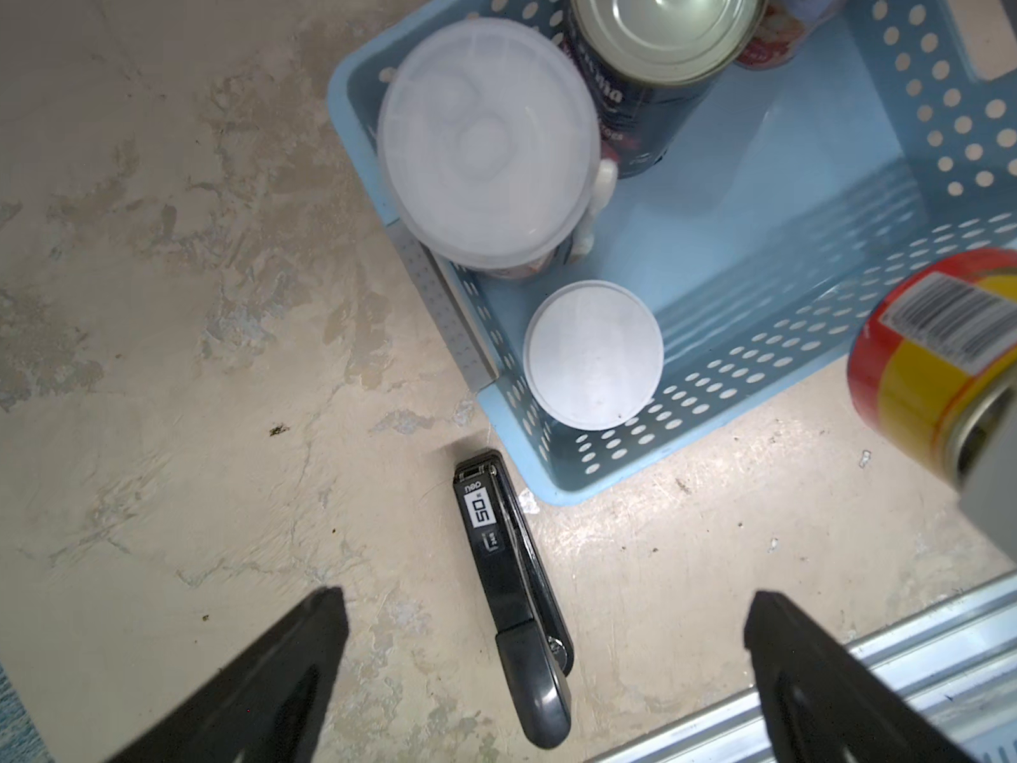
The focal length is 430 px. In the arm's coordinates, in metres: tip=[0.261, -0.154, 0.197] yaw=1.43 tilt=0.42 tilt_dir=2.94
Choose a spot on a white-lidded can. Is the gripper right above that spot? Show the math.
White-lidded can: at (593, 340)
Going straight down, the gripper lands at: (547, 476)
Error right in the image ≈ 0.021 m
Error up in the image ≈ 0.059 m
Image right, in the arm's axes = (cos(yaw), sin(yaw)) = (cos(1.43), sin(1.43)) = (0.140, 0.990)
Image up, in the arm's axes = (-sin(yaw), cos(yaw)) = (-0.990, 0.140)
Move = error right · image right + error up · image up = 0.021 · (0.140, 0.990) + 0.059 · (-0.990, 0.140) = (-0.055, 0.029) m
Target = tip + move = (0.261, -0.154) + (-0.055, 0.029) = (0.206, -0.125) m
Length of the move = √((-0.055)² + 0.029²) = 0.062 m
Lined up (within 0.02 m)? 0.062 ≥ 0.02, so no
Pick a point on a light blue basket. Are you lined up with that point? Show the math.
Light blue basket: at (843, 165)
Going straight down, the gripper lands at: (547, 476)
Error right in the image ≈ 0.184 m
Error up in the image ≈ 0.159 m
Image right, in the arm's axes = (cos(yaw), sin(yaw)) = (cos(1.43), sin(1.43)) = (0.140, 0.990)
Image up, in the arm's axes = (-sin(yaw), cos(yaw)) = (-0.990, 0.140)
Move = error right · image right + error up · image up = 0.184 · (0.140, 0.990) + 0.159 · (-0.990, 0.140) = (-0.132, 0.204) m
Target = tip + move = (0.261, -0.154) + (-0.132, 0.204) = (0.129, 0.050) m
Length of the move = √((-0.132)² + 0.204²) = 0.243 m
Lined up (within 0.02 m)? 0.243 ≥ 0.02, so no
